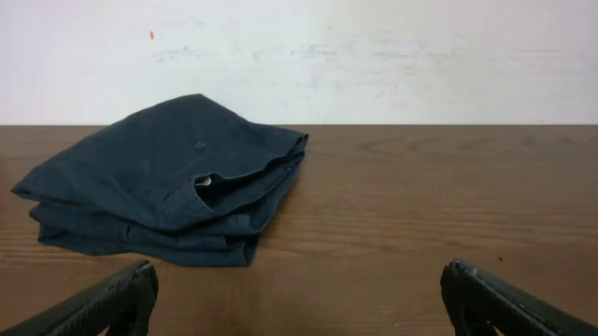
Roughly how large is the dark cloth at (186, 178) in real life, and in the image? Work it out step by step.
Physical size ≈ 25.3 cm
Opposite edges: (42, 163), (287, 190)
Apparent size = √((287 − 42)² + (190 − 163)²) = 246 px
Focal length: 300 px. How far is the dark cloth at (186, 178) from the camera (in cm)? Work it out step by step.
Distance = focal length × physical size ÷ apparent size = 300 × 25.3 ÷ 246 = 30.9 cm
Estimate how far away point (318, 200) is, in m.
0.404
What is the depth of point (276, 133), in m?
0.409
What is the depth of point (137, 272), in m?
0.085
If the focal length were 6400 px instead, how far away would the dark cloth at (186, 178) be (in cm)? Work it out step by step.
Distance = focal length × physical size ÷ apparent size = 6400 × 25.3 ÷ 246 = 658.2 cm
